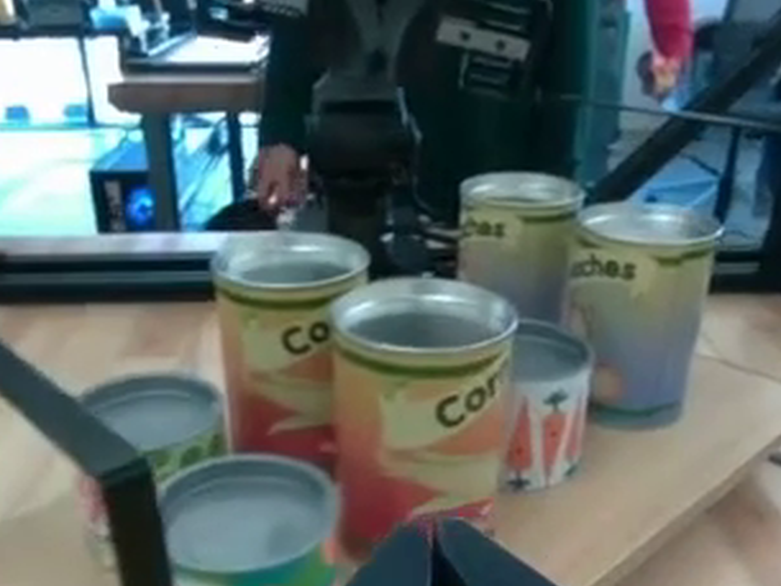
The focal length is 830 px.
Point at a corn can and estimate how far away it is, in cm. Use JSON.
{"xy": [423, 328], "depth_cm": 30.2}
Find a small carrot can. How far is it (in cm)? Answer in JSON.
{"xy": [554, 356], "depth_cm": 37.7}
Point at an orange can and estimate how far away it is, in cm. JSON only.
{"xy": [285, 272], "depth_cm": 34.5}
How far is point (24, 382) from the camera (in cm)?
18.0
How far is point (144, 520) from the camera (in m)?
0.156
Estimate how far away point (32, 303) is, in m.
0.689
